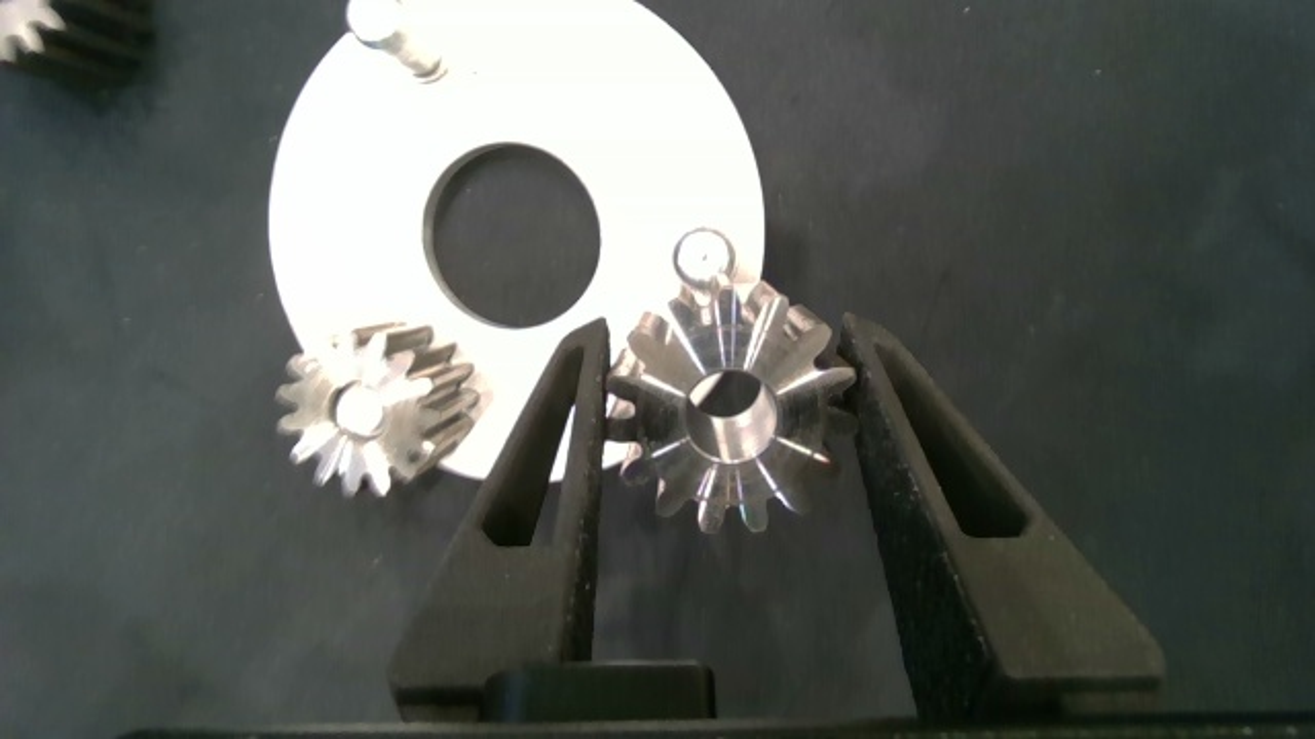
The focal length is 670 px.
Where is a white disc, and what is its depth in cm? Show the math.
Position in the image: (578, 81)
Endpoints: (300, 339), (695, 52)
Apparent size = √((695 - 300)² + (339 - 52)²) = 488 px
Actual size ≈ 13.5 cm
Depth = focal length · actual size / apparent size = 670 · 13.5 / 488 = 18.5 cm
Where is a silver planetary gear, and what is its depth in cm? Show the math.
Position in the image: (750, 370)
Endpoints: (668, 513), (786, 297)
Apparent size = √((786 - 668)² + (513 - 297)²) = 246 px
Actual size ≈ 4.1 cm
Depth = focal length · actual size / apparent size = 670 · 4.1 / 246 = 11.2 cm
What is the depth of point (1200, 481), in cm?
18.5
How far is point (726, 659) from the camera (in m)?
0.20
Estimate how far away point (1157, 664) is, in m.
0.06
